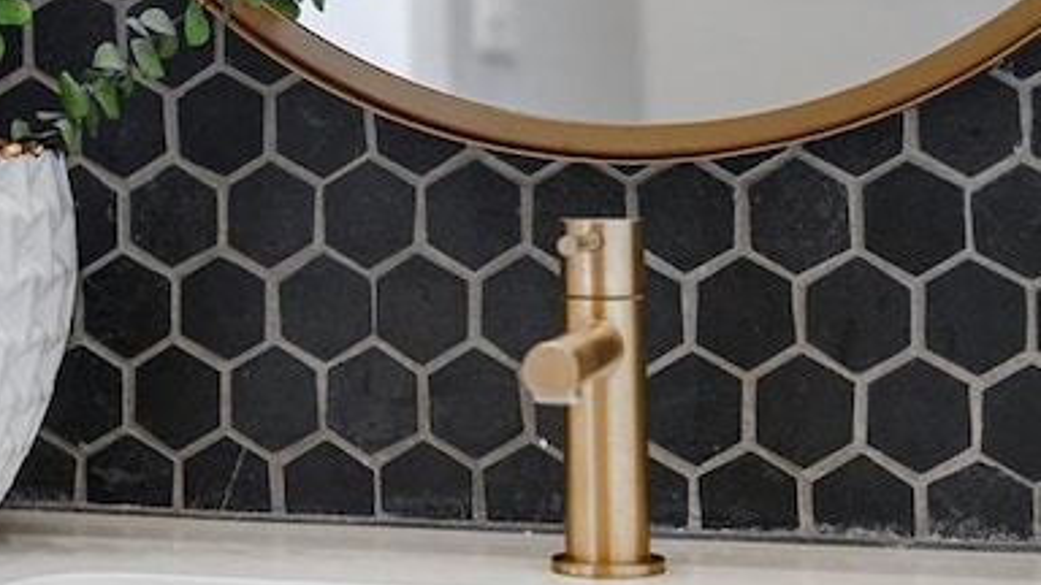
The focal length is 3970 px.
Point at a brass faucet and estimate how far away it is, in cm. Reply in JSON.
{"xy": [600, 399], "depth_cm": 166.8}
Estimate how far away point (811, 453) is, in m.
1.730
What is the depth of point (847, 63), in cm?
171.9
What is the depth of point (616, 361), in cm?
166.4
